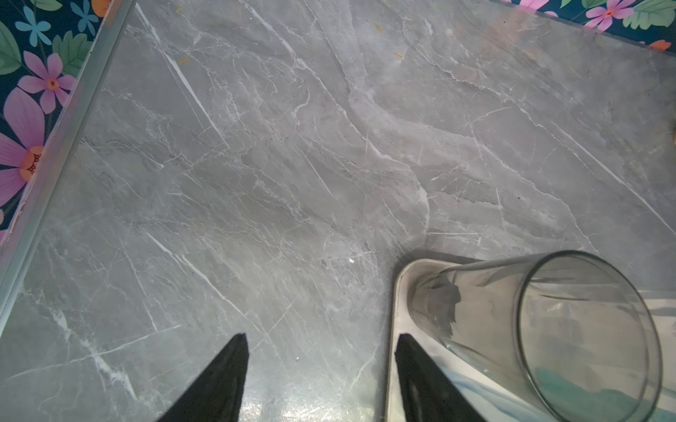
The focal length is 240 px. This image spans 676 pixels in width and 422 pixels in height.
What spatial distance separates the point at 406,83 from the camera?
311 mm

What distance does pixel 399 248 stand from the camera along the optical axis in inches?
10.45

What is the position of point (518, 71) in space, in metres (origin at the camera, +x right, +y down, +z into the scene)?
(0.279, -0.190, 0.340)

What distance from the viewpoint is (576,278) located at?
0.467ft

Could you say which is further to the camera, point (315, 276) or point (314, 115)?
point (314, 115)

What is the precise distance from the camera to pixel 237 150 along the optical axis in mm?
264

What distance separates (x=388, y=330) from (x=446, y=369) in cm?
7.1

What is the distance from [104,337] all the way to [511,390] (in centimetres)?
31.3

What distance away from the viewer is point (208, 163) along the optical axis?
0.843ft

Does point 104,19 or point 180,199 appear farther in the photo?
point 104,19

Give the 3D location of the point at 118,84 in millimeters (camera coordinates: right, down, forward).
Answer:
(-228, -133, 262)

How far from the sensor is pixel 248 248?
0.803 feet

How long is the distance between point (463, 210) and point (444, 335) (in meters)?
0.153

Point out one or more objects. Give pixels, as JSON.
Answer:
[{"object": "smoky grey glass", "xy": [548, 329]}]

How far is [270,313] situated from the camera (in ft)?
0.772

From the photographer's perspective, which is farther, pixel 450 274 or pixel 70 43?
pixel 70 43

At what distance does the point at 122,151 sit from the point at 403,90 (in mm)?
331

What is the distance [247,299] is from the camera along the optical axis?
235 mm
